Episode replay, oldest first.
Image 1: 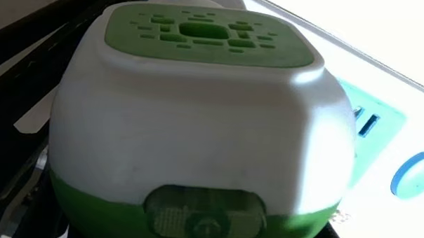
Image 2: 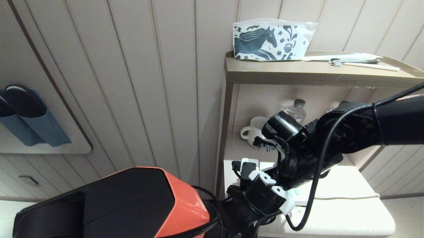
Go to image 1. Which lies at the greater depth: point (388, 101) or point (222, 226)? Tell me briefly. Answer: The farther one is point (388, 101).
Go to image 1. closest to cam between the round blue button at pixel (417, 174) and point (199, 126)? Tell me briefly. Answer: Point (199, 126) sits closer.
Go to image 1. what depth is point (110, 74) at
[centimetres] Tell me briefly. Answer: The camera is 7.1 cm from point (110, 74).
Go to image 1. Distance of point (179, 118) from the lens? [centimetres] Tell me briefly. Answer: Its depth is about 7.0 cm.
